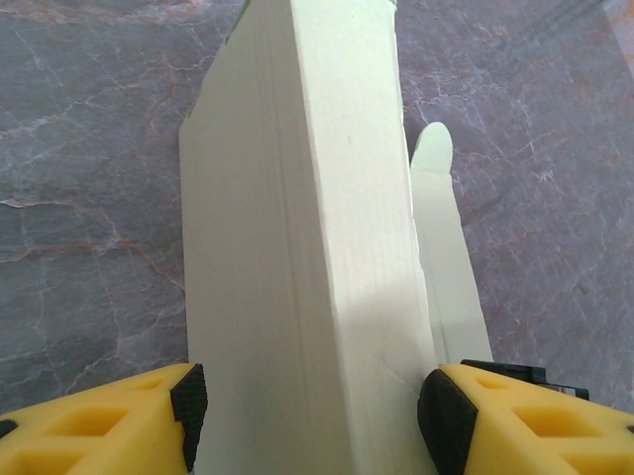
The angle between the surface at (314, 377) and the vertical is 8°.
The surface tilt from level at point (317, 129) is 4°.
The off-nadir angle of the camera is 36°.
